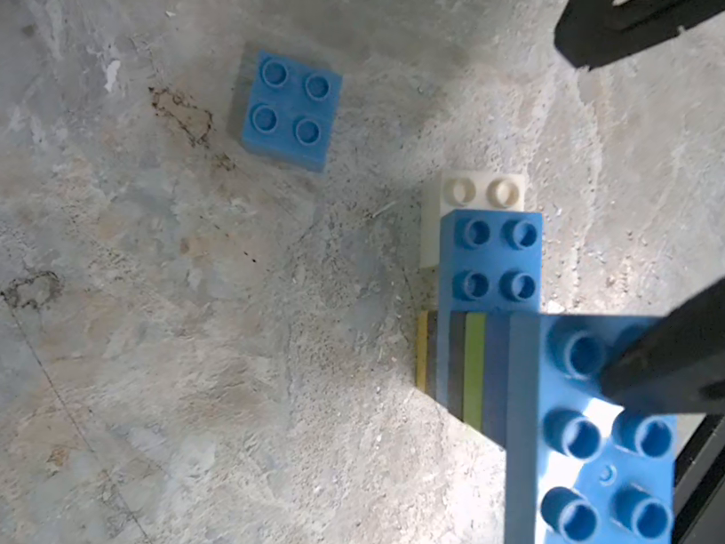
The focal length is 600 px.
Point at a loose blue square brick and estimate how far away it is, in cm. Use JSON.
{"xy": [292, 112], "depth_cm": 22.3}
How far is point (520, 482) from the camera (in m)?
0.129
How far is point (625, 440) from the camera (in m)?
0.122
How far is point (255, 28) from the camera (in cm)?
23.8
